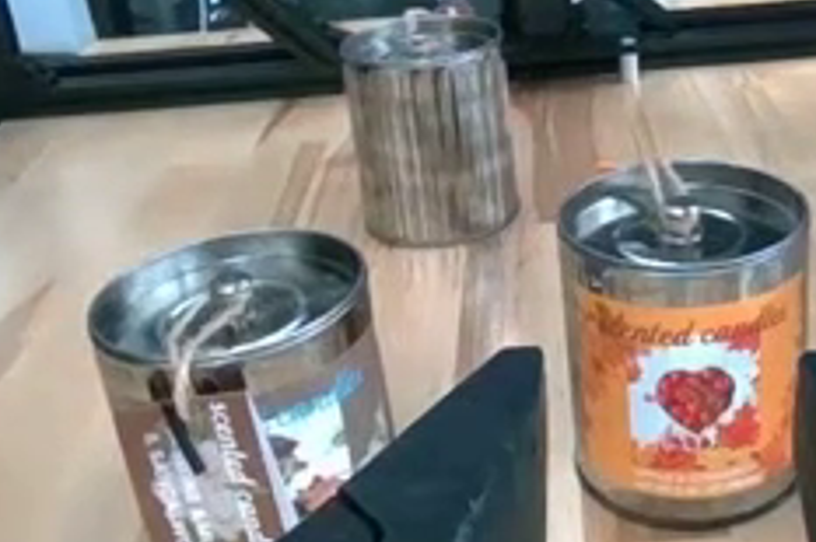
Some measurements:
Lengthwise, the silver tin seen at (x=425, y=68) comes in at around 11.2cm.
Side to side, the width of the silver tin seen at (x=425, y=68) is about 7.2cm.
